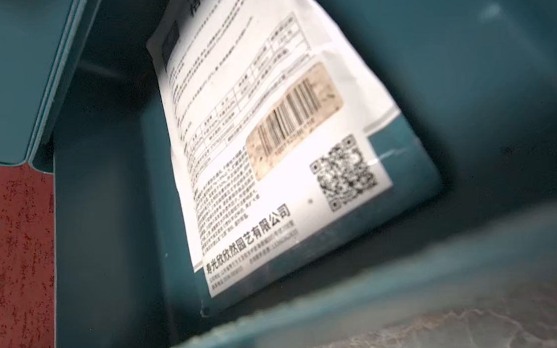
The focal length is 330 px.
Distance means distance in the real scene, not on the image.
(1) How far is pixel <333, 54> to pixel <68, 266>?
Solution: Close to 14.3cm.
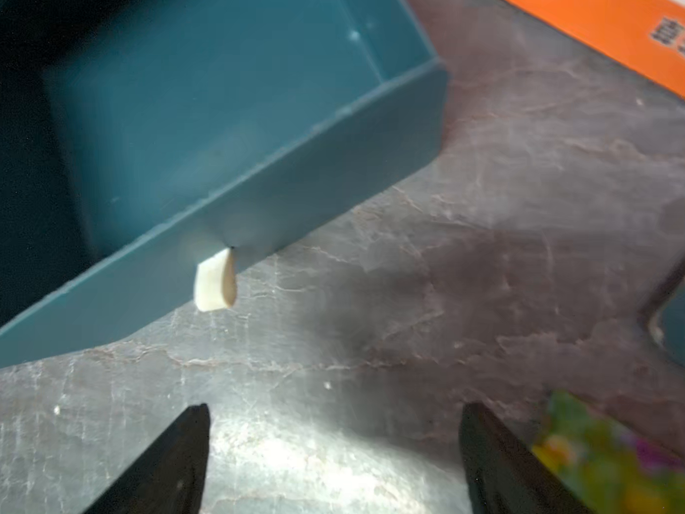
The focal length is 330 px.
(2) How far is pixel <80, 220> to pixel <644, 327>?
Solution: Close to 26.4cm.
